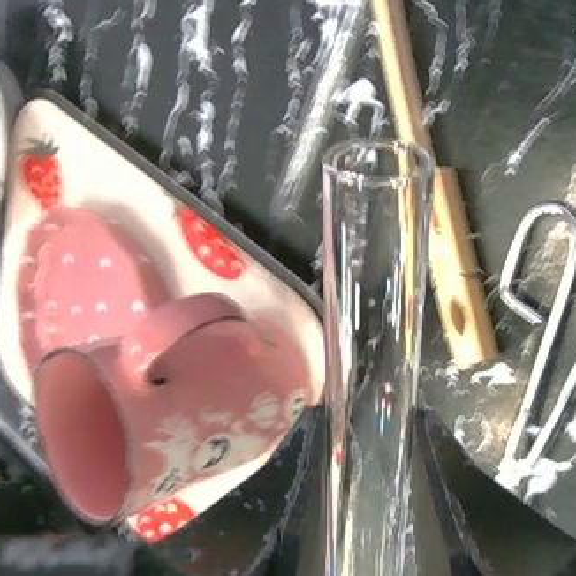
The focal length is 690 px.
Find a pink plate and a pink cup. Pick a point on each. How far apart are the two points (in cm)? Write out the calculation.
Pink plate: at (87, 287), depth ~ 50.1 cm
Pink cup: at (154, 410), depth ~ 30.8 cm
Offset in the image plane ~ 13.1 cm
Depth offset = 50.1 - 30.8 = 19.3 cm
Total distance = sqrt(offset in the image plane**2 + depth offset**2) = sqrt(13.1**2 + 19.3**2) = 23.3 cm
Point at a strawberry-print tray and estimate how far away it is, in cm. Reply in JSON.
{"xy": [73, 165], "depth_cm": 50.3}
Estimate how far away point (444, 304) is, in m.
0.31
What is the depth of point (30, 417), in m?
0.63
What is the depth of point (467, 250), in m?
0.31
